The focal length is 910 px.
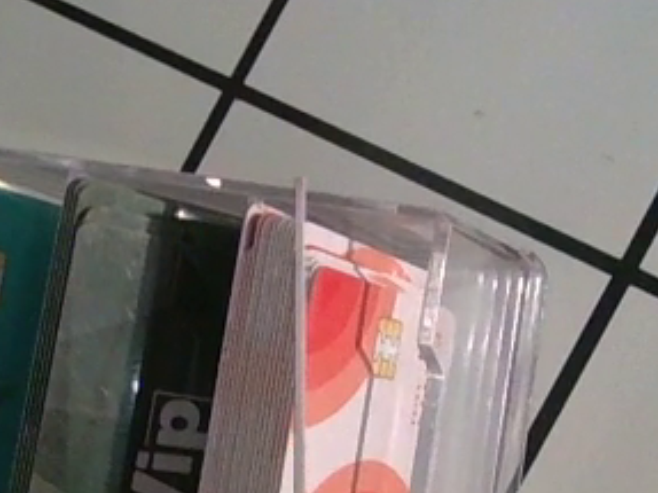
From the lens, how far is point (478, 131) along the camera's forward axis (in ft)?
0.680

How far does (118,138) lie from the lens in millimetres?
225

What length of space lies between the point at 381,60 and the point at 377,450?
0.312 ft

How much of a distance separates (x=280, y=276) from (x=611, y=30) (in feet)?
0.340

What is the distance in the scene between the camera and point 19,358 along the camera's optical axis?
169mm

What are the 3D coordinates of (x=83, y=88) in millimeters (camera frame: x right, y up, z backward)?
(-63, 40, -230)

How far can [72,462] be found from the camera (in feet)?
0.504

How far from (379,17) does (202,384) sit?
103 millimetres

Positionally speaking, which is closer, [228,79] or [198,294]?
[198,294]

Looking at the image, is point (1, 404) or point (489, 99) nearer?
point (1, 404)

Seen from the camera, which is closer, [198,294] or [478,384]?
[198,294]

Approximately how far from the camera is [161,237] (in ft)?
0.525

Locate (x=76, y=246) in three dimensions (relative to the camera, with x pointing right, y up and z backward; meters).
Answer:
(-0.044, 0.000, -0.157)

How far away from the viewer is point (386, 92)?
213mm

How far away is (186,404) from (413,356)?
4.4 centimetres

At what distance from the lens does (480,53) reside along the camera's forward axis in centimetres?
21.0

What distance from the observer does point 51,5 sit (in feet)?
0.777

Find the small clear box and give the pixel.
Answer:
(484, 377)
